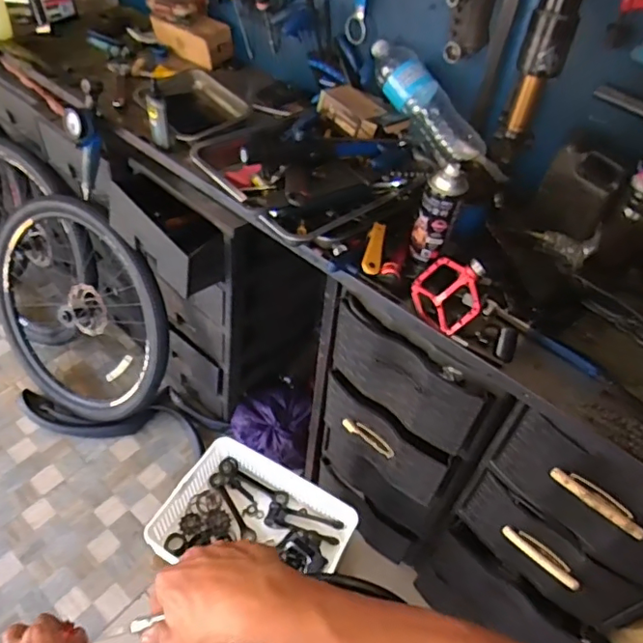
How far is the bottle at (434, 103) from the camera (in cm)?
105.4
